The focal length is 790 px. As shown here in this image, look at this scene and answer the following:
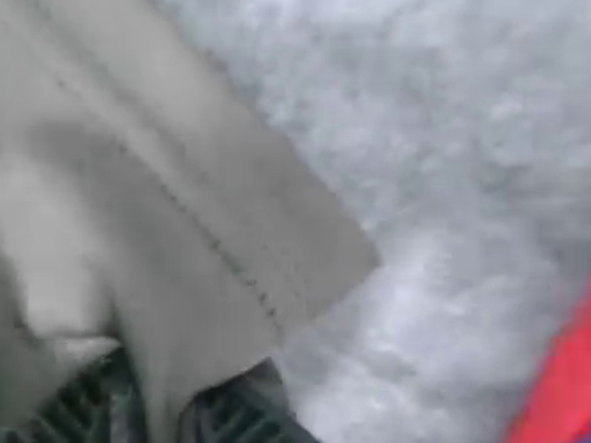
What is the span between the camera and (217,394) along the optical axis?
121mm

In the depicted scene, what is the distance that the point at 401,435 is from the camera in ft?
0.57

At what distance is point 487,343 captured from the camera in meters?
0.17

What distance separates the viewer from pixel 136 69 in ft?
0.42

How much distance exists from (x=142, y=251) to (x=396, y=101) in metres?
0.05

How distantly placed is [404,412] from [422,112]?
0.07 metres

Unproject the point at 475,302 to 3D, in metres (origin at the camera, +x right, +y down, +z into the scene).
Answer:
(0.035, 0.016, 0.162)

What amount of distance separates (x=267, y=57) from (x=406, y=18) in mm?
24

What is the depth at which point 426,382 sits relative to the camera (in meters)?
0.17

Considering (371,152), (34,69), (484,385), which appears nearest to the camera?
(34,69)

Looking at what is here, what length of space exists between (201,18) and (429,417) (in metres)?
0.10

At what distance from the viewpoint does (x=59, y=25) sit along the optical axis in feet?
0.41

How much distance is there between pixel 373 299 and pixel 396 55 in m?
0.05

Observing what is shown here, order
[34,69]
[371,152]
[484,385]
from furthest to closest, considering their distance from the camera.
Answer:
1. [484,385]
2. [371,152]
3. [34,69]

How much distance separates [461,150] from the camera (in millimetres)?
150

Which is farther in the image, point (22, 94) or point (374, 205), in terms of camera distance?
point (374, 205)

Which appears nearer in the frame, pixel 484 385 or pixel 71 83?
pixel 71 83

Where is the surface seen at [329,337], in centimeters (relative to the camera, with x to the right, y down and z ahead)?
(0.7, 2.4, 16.2)

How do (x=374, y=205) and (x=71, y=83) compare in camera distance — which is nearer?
(x=71, y=83)

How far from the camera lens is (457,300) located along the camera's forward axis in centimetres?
16.1

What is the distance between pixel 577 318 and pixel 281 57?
0.08 m

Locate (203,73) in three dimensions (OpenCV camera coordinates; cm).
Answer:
(-1.5, -2.5, 13.2)

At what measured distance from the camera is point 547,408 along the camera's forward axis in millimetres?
156
